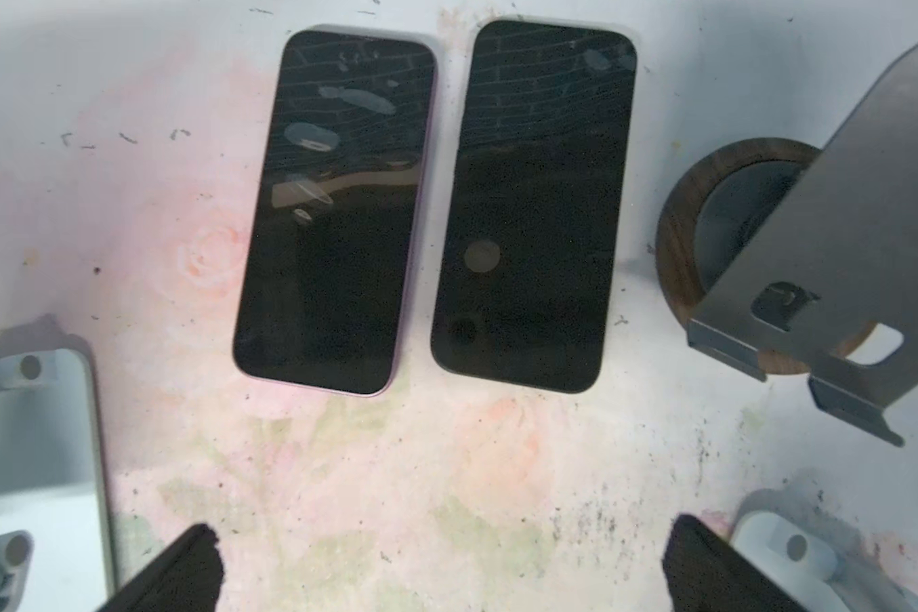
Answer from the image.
will need to grip the dark phone located at x=354, y=89, how wide is it
Answer in mm.
69 mm
What's the distance from my viewpoint to the dark phone located at x=354, y=89? Answer in mm.
204 mm
What does the dark phone located at x=354, y=89 measure lengthwise? Answer in mm.
146 mm
